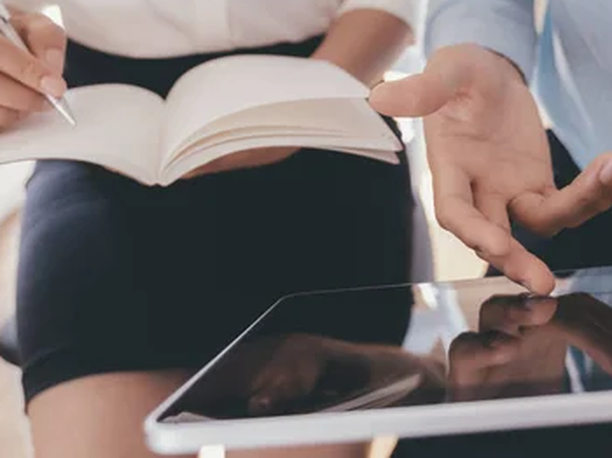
[request] How far off is the notebook page located at x=298, y=124 from whoever took this picture, in millimetres? Return JSON.
[reply] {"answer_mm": 782}
